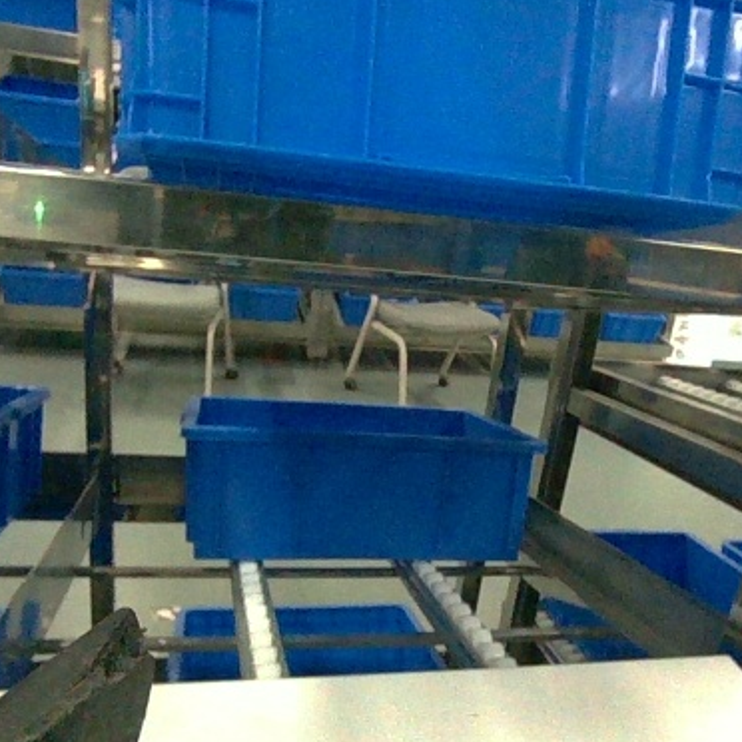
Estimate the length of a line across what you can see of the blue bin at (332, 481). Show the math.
Actual span ≈ 45.3 cm
Endpoints: (186, 476), (527, 488)
Span in pixels = sqrt((527 - 186)^2 + (488 - 476)^2) = 341 px
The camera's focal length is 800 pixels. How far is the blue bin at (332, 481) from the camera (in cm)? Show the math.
Distance from the camera = focal length * actual span / span in pixels = 800 * 45.3 / 341 = 106.3 cm
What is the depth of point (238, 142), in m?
0.443
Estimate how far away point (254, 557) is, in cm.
104.1
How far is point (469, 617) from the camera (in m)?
0.897
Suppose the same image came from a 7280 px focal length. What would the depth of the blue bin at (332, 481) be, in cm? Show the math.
Distance from the camera = focal length * actual span / span in pixels = 7280 * 45.3 / 341 = 967.1 cm
